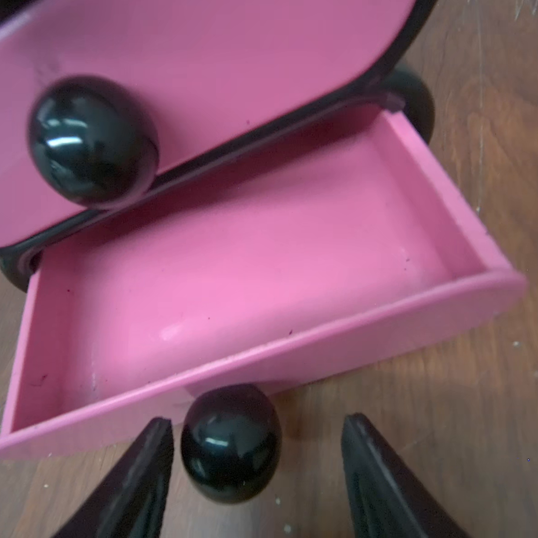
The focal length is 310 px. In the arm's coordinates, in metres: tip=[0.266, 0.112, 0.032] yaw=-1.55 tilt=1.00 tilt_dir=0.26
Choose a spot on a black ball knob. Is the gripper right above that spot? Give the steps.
Black ball knob: pixel (230, 438)
Going straight down, the gripper lands at: (265, 435)
Error right in the picture ~ -0.004 m
Error up in the picture ~ 0.000 m
Picture right, in the arm's axes = (cos(yaw), sin(yaw)) = (cos(-1.55), sin(-1.55)) = (0.021, -1.000)
Picture up, in the arm's axes = (-sin(yaw), cos(yaw)) = (1.000, 0.021)
Move = error right * picture right + error up * picture up = -0.004 * (0.021, -1.000) + 0.000 * (1.000, 0.021) = (0.000, 0.004) m
New position = tip + move = (0.266, 0.112) + (0.000, 0.004) = (0.266, 0.116) m
Distance to move = sqrt(0.000**2 + 0.004**2) = 0.004 m
Lined up (within 0.02 m)? 0.004 < 0.02, so yes
